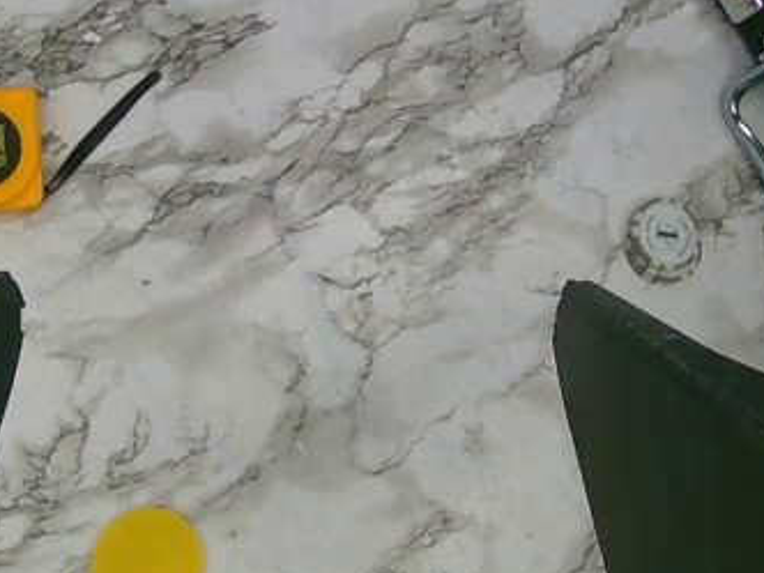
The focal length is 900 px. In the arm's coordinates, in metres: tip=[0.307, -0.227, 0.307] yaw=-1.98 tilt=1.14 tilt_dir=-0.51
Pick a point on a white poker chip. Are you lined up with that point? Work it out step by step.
White poker chip: pixel (663, 242)
Where the gripper would land if lowered vertically: (176, 384)
Offset right in the picture ≈ 0.254 m
Offset up in the picture ≈ 0.075 m
Picture right, in the arm's axes = (cos(yaw), sin(yaw)) = (cos(-1.98), sin(-1.98)) = (-0.398, -0.917)
Picture up, in the arm's axes = (-sin(yaw), cos(yaw)) = (0.917, -0.398)
Move = offset right × picture right + offset up × picture up = 0.254 × (-0.398, -0.917) + 0.075 × (0.917, -0.398) = (-0.032, -0.263) m
Goal = tip + move = (0.307, -0.227) + (-0.032, -0.263) = (0.275, -0.490) m
Distance to move = √((-0.032)² + (-0.263)²) = 0.265 m
Lined up (within 0.02 m)? 0.265 ≥ 0.02, so no
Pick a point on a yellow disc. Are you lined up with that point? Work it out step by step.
Yellow disc: pixel (150, 553)
Where the gripper would land if lowered vertically: (176, 384)
Offset right in the picture ≈ -0.009 m
Offset up in the picture ≈ -0.075 m
Picture right, in the arm's axes = (cos(yaw), sin(yaw)) = (cos(-1.98), sin(-1.98)) = (-0.398, -0.917)
Picture up, in the arm's axes = (-sin(yaw), cos(yaw)) = (0.917, -0.398)
Move = offset right × picture right + offset up × picture up = -0.009 × (-0.398, -0.917) + (-0.075) × (0.917, -0.398) = (-0.065, 0.038) m
Goal = tip + move = (0.307, -0.227) + (-0.065, 0.038) = (0.242, -0.189) m
Distance to move = √((-0.065)² + 0.038²) = 0.075 m
Lined up (within 0.02 m)? 0.075 ≥ 0.02, so no
